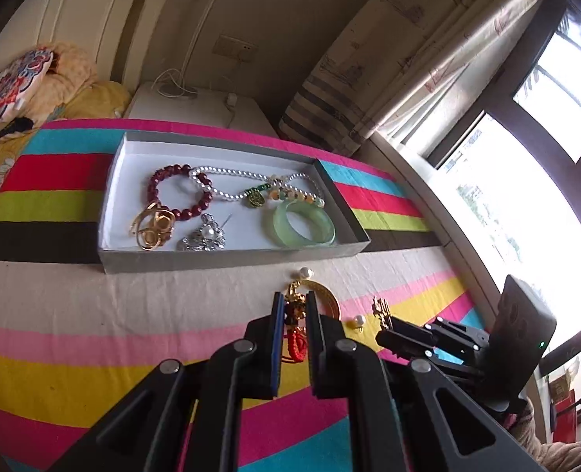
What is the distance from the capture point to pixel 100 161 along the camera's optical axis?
212 millimetres

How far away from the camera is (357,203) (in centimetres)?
41.8

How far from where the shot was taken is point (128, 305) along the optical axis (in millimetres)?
150

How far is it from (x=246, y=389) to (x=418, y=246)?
1.521ft

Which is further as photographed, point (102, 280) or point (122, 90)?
point (122, 90)

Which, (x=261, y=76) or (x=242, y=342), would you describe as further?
(x=261, y=76)

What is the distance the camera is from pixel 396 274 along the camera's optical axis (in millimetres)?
337

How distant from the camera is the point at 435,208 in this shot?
0.54 meters

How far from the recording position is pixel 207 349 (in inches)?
6.33

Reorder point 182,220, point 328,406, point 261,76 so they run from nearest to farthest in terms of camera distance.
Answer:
1. point 328,406
2. point 182,220
3. point 261,76

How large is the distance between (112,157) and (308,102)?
2.342ft

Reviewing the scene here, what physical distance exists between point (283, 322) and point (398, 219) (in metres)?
0.44

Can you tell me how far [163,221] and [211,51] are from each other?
899mm

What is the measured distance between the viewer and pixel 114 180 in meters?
0.19

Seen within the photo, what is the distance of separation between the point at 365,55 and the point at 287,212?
0.73 metres

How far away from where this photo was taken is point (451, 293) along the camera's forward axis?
0.40m

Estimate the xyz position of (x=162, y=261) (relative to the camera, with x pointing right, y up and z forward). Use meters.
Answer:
(-0.100, -0.020, 0.170)

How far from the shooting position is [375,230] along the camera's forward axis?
38.7cm

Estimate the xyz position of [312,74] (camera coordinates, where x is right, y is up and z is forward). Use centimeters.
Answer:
(7.7, 60.1, 74.8)

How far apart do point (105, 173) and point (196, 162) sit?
0.12 meters

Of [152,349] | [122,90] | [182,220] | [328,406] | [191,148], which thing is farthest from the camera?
[122,90]

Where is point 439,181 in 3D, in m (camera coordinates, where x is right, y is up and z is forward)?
(0.528, 0.197, 0.723)

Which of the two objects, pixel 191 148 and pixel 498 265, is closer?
pixel 191 148
